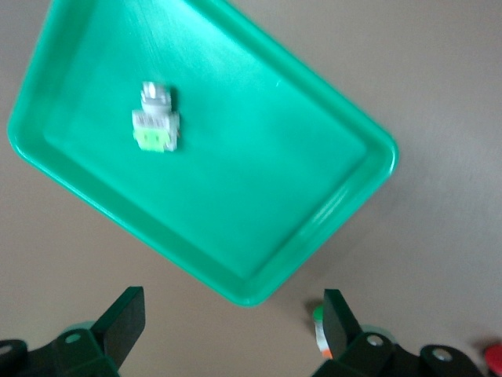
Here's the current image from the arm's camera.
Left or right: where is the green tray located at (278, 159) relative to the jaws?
I'm going with right.
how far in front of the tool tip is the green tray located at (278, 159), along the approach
About 160 millimeters, forward only.
